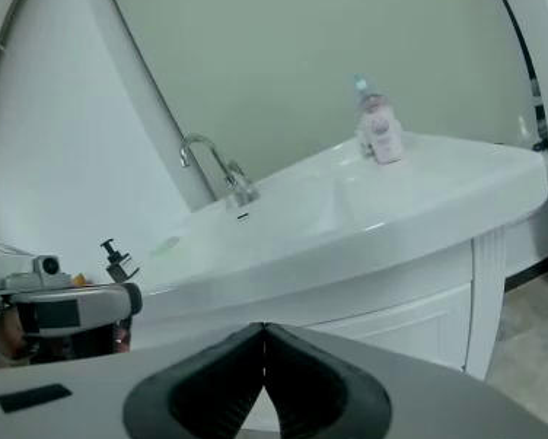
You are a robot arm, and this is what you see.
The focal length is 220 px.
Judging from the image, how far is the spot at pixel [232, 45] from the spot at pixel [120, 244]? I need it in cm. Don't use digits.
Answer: One hundred six centimetres.
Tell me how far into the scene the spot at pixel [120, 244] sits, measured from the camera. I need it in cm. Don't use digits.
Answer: One hundred centimetres.
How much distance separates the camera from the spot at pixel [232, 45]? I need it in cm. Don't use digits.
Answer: Seventy-one centimetres.
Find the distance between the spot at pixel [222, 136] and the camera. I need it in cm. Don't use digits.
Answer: Eighty-seven centimetres.
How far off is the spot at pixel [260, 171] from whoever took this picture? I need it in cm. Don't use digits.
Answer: Ninety-one centimetres.
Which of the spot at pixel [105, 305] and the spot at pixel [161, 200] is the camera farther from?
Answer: The spot at pixel [161, 200].
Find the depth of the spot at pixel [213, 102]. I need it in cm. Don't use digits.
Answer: Eighty-two centimetres.
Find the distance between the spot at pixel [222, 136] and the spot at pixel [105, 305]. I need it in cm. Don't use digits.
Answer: Eighty-six centimetres.
